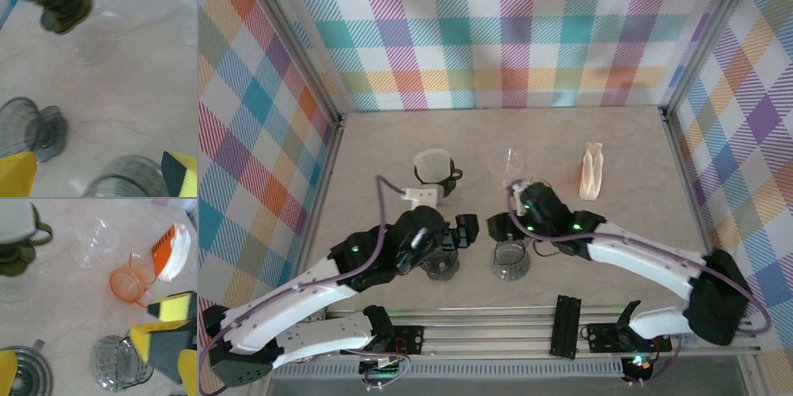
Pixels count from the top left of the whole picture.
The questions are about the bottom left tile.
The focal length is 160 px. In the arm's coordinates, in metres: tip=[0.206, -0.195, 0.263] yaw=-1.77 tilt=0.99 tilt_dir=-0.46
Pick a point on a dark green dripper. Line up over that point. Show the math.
Dark green dripper: pixel (4, 265)
Where the gripper would land: (48, 374)
Gap right in the picture ≈ -0.098 m
Gap up in the picture ≈ 0.151 m
Picture right, in the arm's axes = (cos(yaw), sin(yaw)) = (cos(-1.77), sin(-1.77)) = (-0.198, -0.980)
Picture up, in the arm's axes = (-sin(yaw), cos(yaw)) = (0.980, -0.198)
Move = gap right × picture right + gap up × picture up = -0.098 × (-0.198, -0.980) + 0.151 × (0.980, -0.198) = (0.167, 0.066) m
Goal = tip + move = (0.206, -0.195) + (0.167, 0.066) = (0.373, -0.129) m
Length of the move = √(0.167² + 0.066²) = 0.180 m
Lined up to begin with (within 0.02 m)? 0.180 ≥ 0.02, so no
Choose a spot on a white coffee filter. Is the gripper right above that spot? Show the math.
White coffee filter: pixel (0, 217)
Where the gripper would land: (48, 374)
Gap right in the picture ≈ -0.098 m
Gap up in the picture ≈ 0.168 m
Picture right, in the arm's axes = (cos(yaw), sin(yaw)) = (cos(-1.77), sin(-1.77)) = (-0.198, -0.980)
Picture up, in the arm's axes = (-sin(yaw), cos(yaw)) = (0.980, -0.198)
Move = gap right × picture right + gap up × picture up = -0.098 × (-0.198, -0.980) + 0.168 × (0.980, -0.198) = (0.184, 0.063) m
Goal = tip + move = (0.206, -0.195) + (0.184, 0.063) = (0.390, -0.132) m
Length of the move = √(0.184² + 0.063²) = 0.194 m
Lined up (within 0.02 m)? 0.194 ≥ 0.02, so no
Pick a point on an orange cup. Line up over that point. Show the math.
Orange cup: pixel (131, 281)
Where the gripper would land: (48, 374)
Gap right in the picture ≈ 0.200 m
Gap up in the picture ≈ 0.244 m
Picture right, in the arm's axes = (cos(yaw), sin(yaw)) = (cos(-1.77), sin(-1.77)) = (-0.198, -0.980)
Picture up, in the arm's axes = (-sin(yaw), cos(yaw)) = (0.980, -0.198)
Move = gap right × picture right + gap up × picture up = 0.200 × (-0.198, -0.980) + 0.244 × (0.980, -0.198) = (0.200, -0.244) m
Goal = tip + move = (0.206, -0.195) + (0.200, -0.244) = (0.406, -0.439) m
Length of the move = √(0.200² + (-0.244)²) = 0.315 m
Lined up to begin with (within 0.02 m)? 0.315 ≥ 0.02, so no
